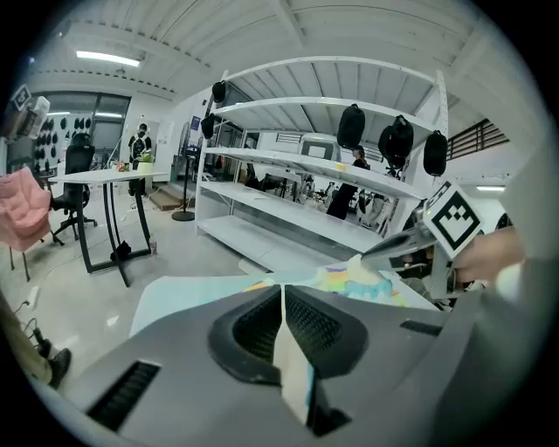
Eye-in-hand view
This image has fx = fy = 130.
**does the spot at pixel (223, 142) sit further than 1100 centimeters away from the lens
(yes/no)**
No.

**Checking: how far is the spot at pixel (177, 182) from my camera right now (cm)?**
Approximately 314.9 centimeters.

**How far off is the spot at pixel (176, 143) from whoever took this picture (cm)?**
Approximately 288.0 centimeters.

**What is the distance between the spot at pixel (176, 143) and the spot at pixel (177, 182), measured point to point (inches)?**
Approximately 45.3 inches.

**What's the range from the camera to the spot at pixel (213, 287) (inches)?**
Approximately 7.7 inches.

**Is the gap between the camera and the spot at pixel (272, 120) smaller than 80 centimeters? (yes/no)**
No.

